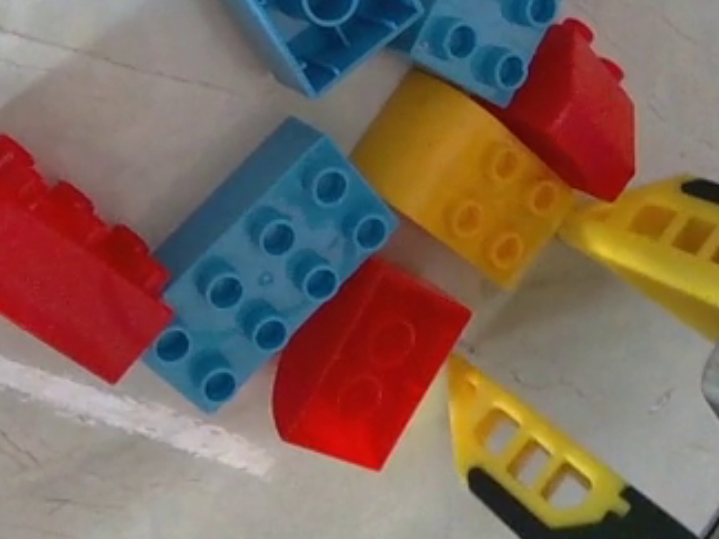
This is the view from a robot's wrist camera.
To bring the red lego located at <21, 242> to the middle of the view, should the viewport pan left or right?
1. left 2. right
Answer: 1.
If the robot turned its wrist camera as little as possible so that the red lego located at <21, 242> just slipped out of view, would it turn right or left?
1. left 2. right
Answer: 2.
